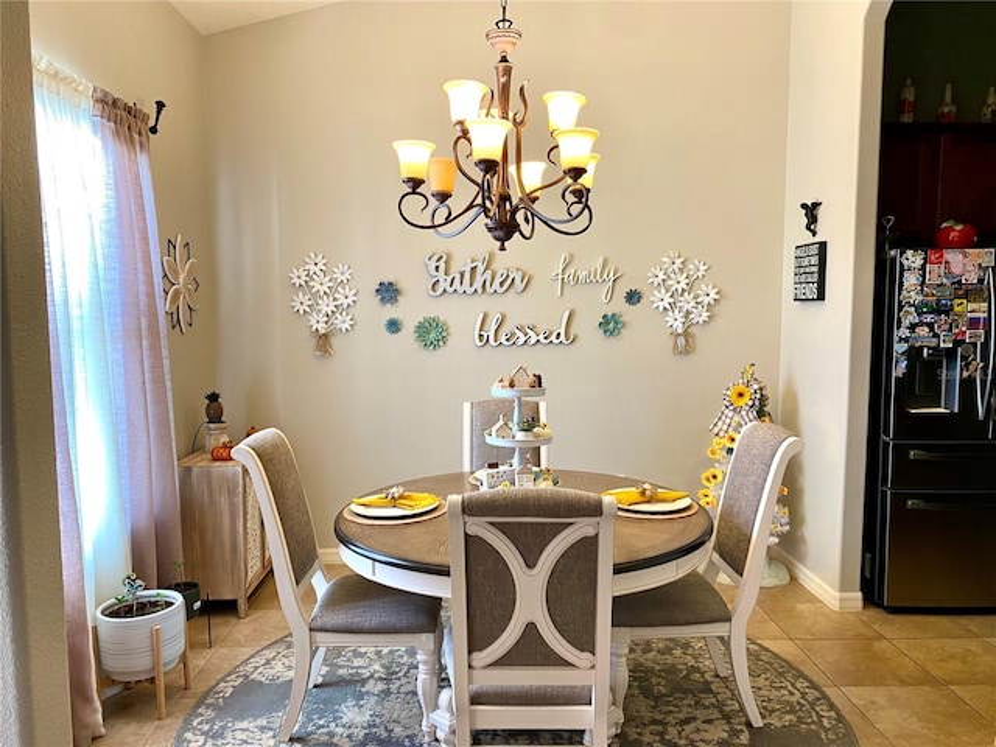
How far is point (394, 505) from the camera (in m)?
2.49
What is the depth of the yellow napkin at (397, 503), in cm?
253.9
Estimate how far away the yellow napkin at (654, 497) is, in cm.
260.4
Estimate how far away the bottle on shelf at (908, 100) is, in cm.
365.4
